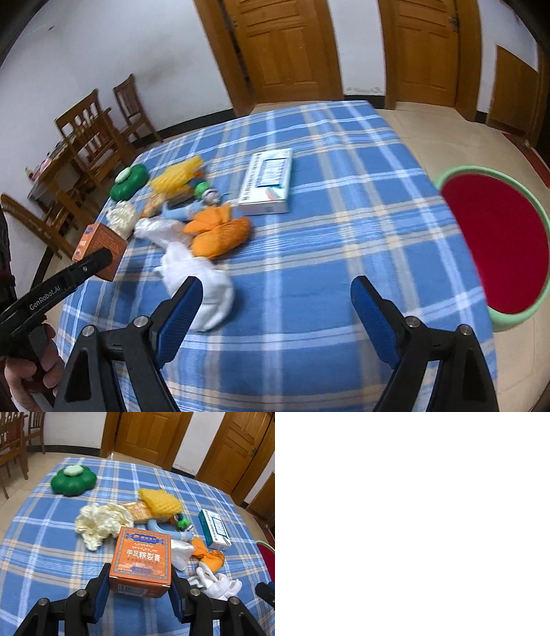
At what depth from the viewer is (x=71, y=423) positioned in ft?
4.325

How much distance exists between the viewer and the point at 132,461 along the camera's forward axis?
176.3 cm

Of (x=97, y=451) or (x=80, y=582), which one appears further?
(x=97, y=451)

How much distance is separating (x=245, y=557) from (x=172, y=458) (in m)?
1.630

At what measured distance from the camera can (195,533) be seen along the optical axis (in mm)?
236

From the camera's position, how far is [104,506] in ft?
0.531

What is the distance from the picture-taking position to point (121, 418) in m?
1.517

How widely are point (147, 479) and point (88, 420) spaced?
66.56 inches

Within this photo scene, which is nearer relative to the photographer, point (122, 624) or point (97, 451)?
point (122, 624)

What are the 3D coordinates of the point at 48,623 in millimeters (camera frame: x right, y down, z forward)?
(-49, 52, 47)

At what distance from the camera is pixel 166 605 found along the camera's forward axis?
13.9 centimetres

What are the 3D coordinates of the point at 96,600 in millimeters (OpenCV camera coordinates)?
(-25, 45, 71)

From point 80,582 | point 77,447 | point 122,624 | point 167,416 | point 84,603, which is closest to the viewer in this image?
point 84,603

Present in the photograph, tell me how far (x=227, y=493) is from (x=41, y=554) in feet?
8.383

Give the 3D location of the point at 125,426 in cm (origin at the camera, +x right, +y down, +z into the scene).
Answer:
(-18.3, -139.7, 159.3)

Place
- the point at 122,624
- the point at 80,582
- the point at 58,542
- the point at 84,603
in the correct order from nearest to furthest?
the point at 84,603, the point at 122,624, the point at 80,582, the point at 58,542

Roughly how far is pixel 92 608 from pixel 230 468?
237.5cm

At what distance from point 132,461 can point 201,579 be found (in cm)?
189.4

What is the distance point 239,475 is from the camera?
1.699 m

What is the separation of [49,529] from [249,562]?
1.264ft

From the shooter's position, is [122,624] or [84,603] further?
[122,624]

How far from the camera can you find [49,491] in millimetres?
225

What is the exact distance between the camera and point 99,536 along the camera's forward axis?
6.53 inches
